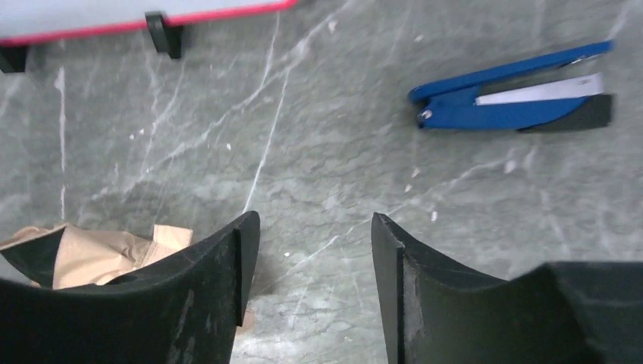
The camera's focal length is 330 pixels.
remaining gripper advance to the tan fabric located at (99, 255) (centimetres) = 3
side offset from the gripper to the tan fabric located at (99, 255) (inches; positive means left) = 6
